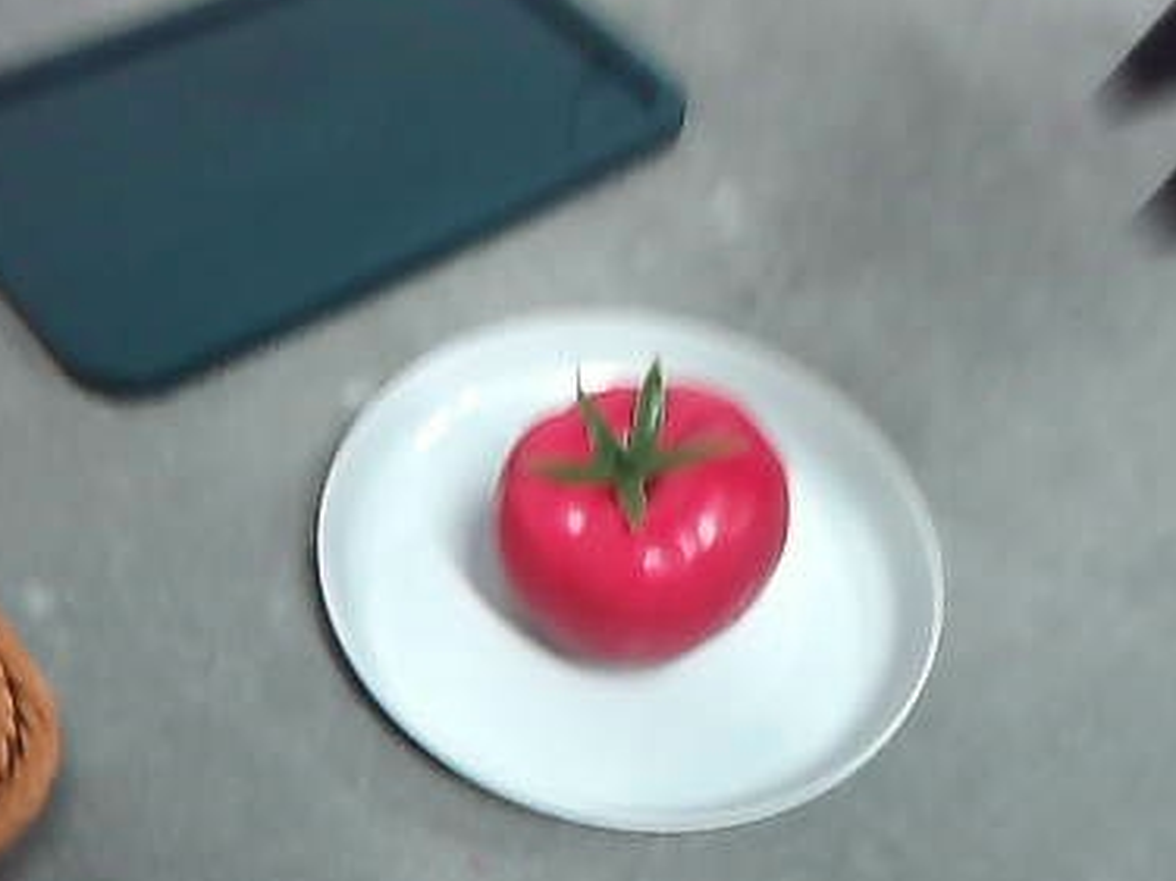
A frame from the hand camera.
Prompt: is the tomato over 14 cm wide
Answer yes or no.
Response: No

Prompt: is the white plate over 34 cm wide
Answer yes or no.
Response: No

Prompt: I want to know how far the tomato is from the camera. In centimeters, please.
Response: 39.0

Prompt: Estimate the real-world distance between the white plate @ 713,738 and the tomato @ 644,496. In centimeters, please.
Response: 7.3

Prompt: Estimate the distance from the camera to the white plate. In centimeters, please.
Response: 40.9

